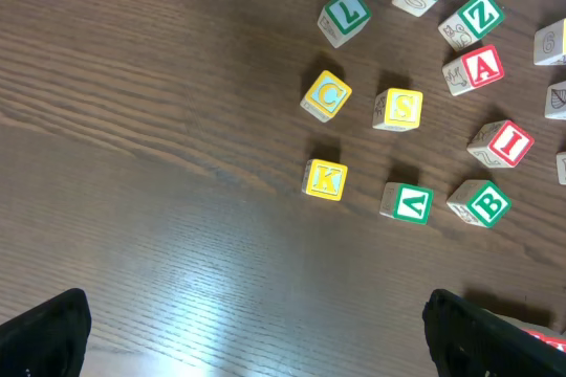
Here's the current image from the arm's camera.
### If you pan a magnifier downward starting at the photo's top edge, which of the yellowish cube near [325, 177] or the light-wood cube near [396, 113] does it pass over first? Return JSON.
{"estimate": "the light-wood cube"}

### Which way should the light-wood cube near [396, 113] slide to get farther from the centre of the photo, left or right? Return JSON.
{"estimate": "right"}

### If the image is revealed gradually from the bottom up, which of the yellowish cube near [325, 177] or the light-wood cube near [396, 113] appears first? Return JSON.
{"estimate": "the yellowish cube"}

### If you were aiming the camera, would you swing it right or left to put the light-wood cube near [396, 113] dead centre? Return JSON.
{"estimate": "right"}

